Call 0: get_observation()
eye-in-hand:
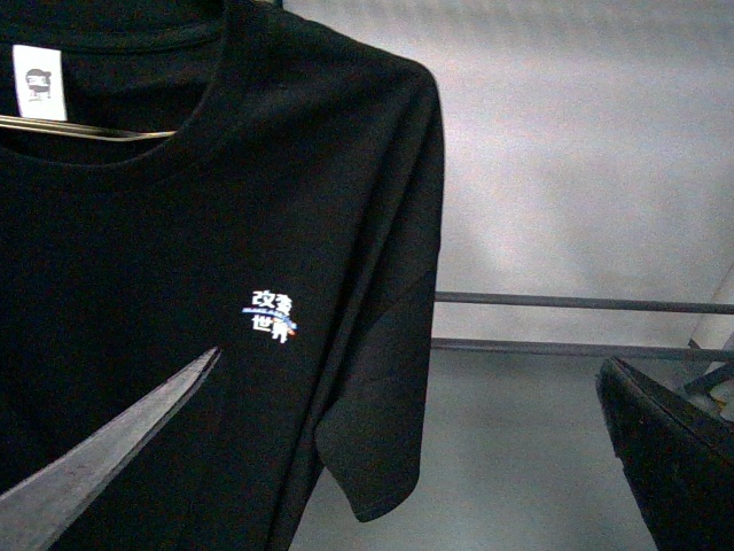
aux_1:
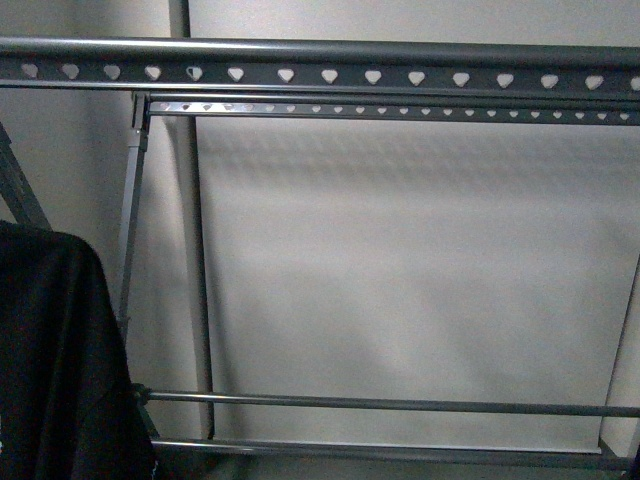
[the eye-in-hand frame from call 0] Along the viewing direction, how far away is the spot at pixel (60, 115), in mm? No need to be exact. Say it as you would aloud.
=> Two hundred forty-nine millimetres
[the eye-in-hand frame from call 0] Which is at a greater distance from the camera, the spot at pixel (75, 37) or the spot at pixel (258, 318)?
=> The spot at pixel (258, 318)
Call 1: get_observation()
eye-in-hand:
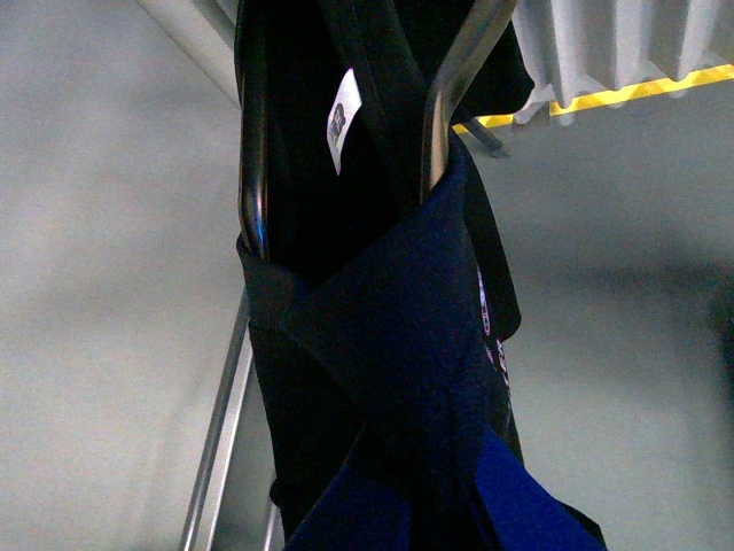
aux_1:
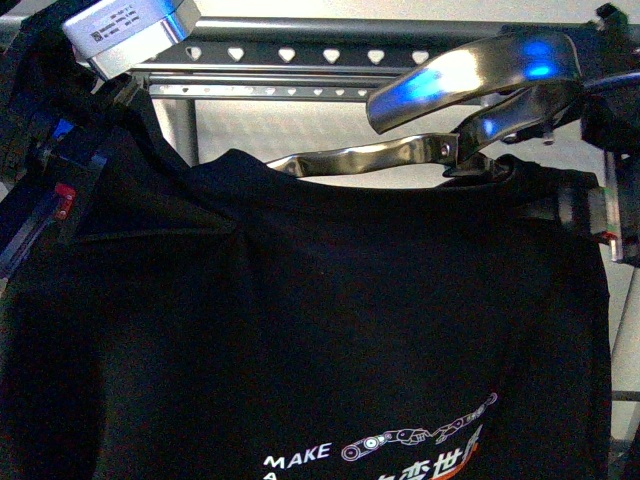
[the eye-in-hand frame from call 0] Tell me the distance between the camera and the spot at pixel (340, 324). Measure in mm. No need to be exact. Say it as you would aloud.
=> Three hundred thirty-one millimetres
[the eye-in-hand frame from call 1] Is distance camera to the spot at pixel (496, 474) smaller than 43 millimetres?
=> No
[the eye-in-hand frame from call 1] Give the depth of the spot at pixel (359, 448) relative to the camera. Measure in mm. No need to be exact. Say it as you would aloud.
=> Sixty-nine millimetres
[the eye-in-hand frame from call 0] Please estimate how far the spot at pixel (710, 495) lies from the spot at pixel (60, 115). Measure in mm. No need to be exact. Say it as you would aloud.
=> Three hundred eleven millimetres
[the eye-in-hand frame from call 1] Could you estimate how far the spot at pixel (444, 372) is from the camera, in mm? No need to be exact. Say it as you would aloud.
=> Sixty-eight millimetres
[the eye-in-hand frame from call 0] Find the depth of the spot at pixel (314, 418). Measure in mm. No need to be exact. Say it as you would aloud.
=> Three hundred fifty-four millimetres
